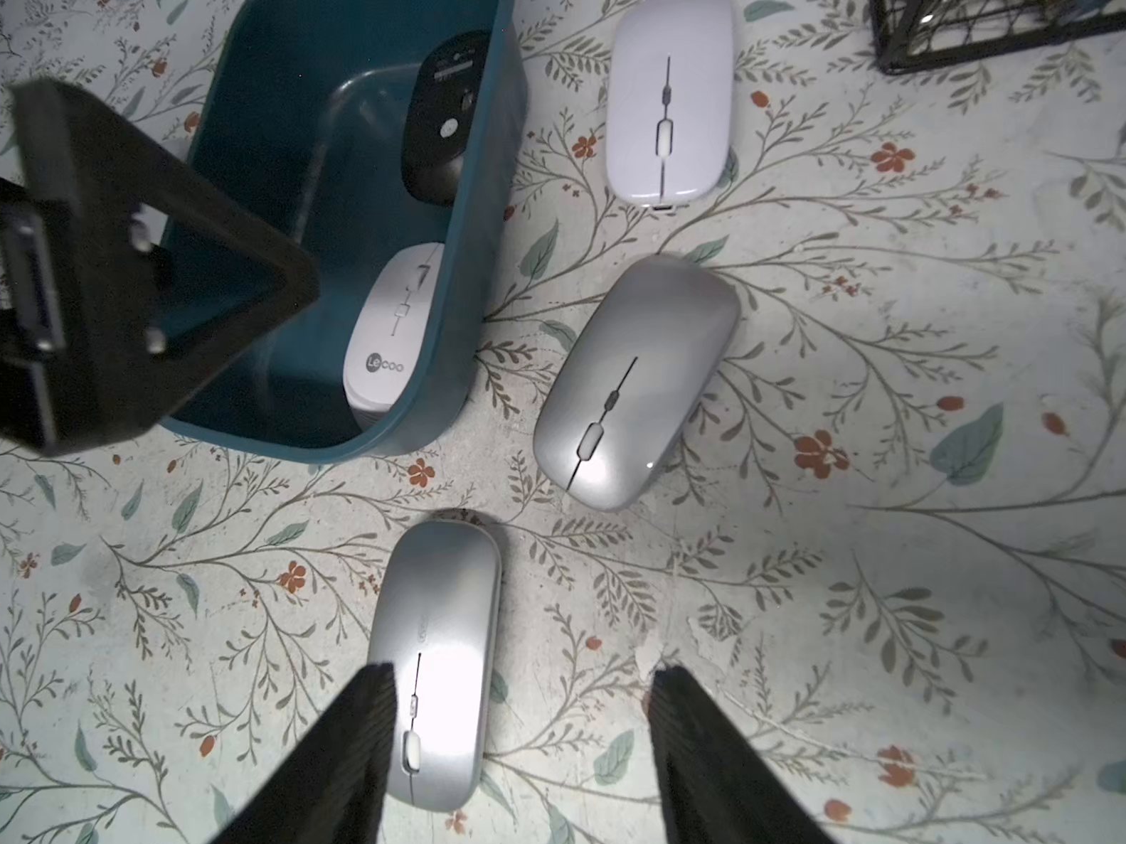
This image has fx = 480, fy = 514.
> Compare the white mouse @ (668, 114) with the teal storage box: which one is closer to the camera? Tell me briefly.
I'd say the white mouse.
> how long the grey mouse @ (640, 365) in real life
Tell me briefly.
I'd say 4.3 inches.
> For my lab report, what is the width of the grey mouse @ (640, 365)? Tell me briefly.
2.2 inches, roughly.
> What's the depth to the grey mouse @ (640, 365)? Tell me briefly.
I'd say 7.8 inches.
